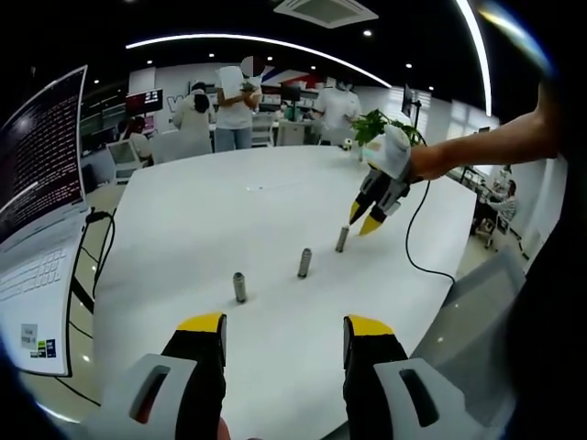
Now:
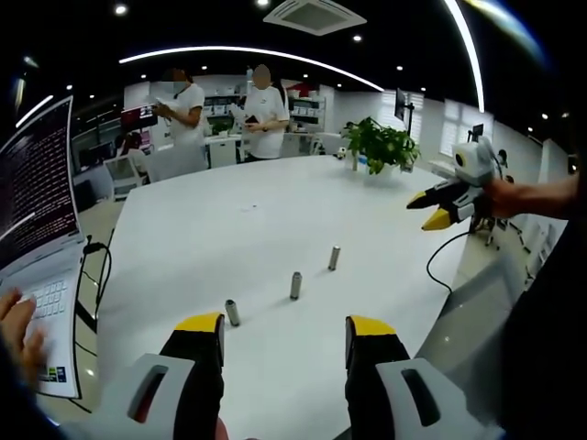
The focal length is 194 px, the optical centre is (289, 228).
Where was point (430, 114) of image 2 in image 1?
[437, 113]
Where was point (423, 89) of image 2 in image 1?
[431, 88]
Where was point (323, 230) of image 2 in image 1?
[329, 214]
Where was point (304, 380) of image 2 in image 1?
[312, 362]
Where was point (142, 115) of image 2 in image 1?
[147, 100]
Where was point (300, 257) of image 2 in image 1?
[305, 237]
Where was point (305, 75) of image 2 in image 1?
[313, 67]
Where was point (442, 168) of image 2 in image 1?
hidden
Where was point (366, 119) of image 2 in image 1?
[374, 111]
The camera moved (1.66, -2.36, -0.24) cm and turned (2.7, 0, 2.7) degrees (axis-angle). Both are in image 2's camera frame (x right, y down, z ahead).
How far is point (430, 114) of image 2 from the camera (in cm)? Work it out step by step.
Same point in image 1: (437, 113)
Lens distortion: too large to triangulate
Depth: about 367.0 cm
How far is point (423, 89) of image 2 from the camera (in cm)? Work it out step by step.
Same point in image 1: (431, 88)
Lens distortion: too large to triangulate
Depth: about 345.9 cm
